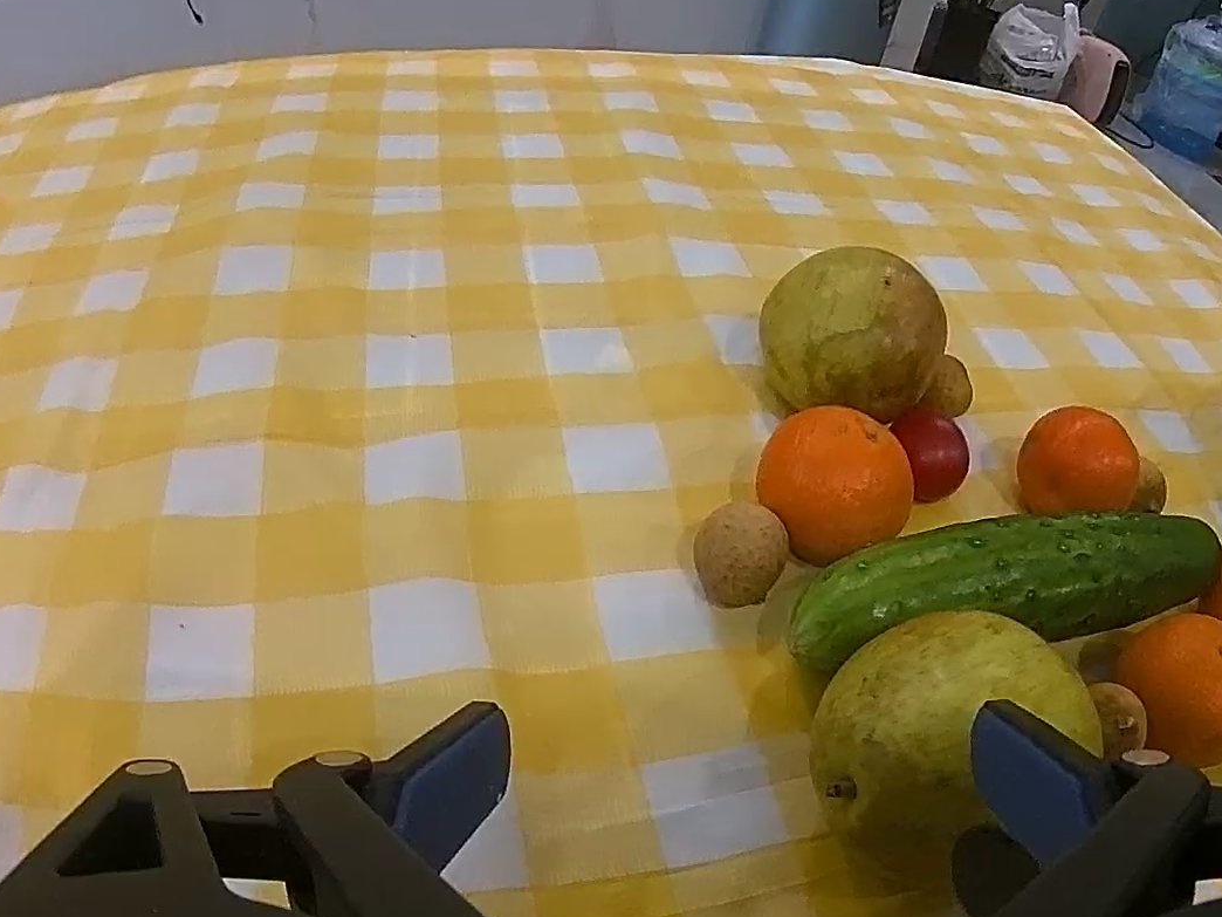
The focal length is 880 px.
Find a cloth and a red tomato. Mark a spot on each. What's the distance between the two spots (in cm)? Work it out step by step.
Cloth: pixel (244, 419), depth ≈ 24.2 cm
Red tomato: pixel (933, 440), depth ≈ 27.9 cm
Offset in the image plane ≈ 21.8 cm
Depth offset = 27.9 - 24.2 = 3.7 cm
Straight-line distance = sqrt(offset in the image plane^2 + depth offset^2) = sqrt(21.8^2 + 3.7^2) = 22.1 cm
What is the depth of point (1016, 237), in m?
0.45
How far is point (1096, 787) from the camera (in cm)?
10.1
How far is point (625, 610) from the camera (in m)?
0.23
